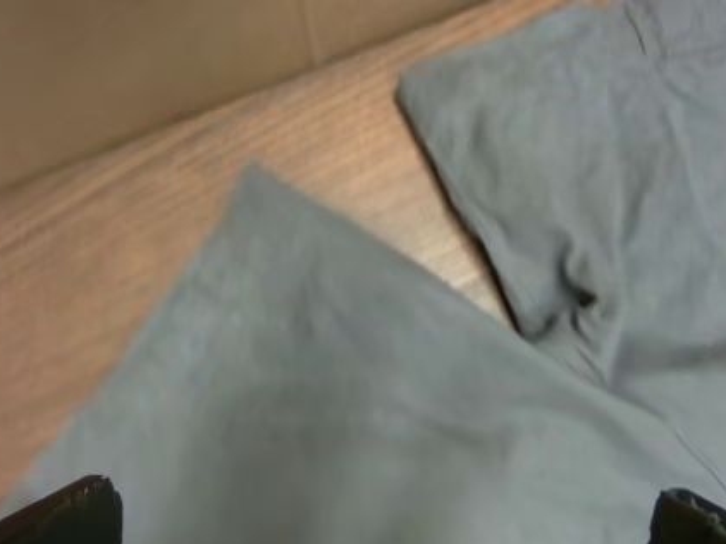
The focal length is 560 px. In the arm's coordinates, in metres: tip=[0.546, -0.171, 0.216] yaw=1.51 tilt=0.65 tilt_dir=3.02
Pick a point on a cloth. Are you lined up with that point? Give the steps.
Cloth: at (377, 458)
Spot straight below the gripper: (368, 446)
Gap right in the picture ≈ 0.005 m
Gap up in the picture ≈ -0.007 m
Picture right, in the arm's axes = (cos(yaw), sin(yaw)) = (cos(1.51), sin(1.51)) = (0.061, 0.998)
Picture up, in the arm's axes = (-sin(yaw), cos(yaw)) = (-0.998, 0.061)
Move = gap right × picture right + gap up × picture up = 0.005 × (0.061, 0.998) + (-0.007) × (-0.998, 0.061) = (0.007, 0.005) m
New position = tip + move = (0.546, -0.171) + (0.007, 0.005) = (0.553, -0.166) m
Distance to move = √(0.007² + 0.005²) = 0.009 m
Lined up (within 0.02 m)? 0.009 < 0.02, so yes
